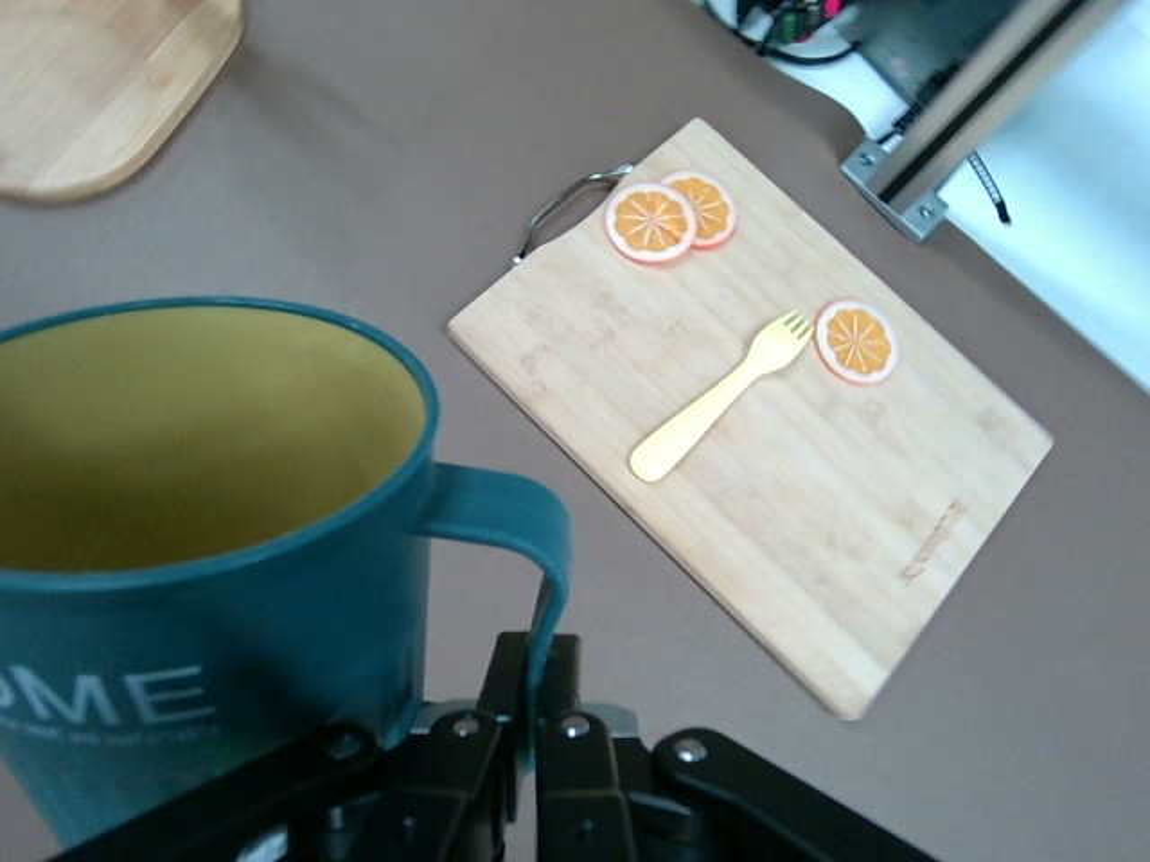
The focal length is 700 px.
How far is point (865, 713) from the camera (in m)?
0.409
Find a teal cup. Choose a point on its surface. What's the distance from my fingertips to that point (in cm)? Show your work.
Where the fingertips would meet: at (536, 701), depth ~ 16.4 cm
Teal cup: at (225, 492), depth ~ 14.5 cm
Forward = object depth - fingertip depth = 14.5 - 16.4 = -1.9 cm
Right of the fingertips ~ -6.4 cm
Down from the fingertips ~ -5.1 cm
Distance = sqrt(forward**2 + right**2 + down**2) = sqrt((-1.9)**2 + (-6.4)**2 + (-5.1)**2) = 8.4 cm
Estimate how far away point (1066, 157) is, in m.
0.566
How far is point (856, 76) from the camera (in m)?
0.549
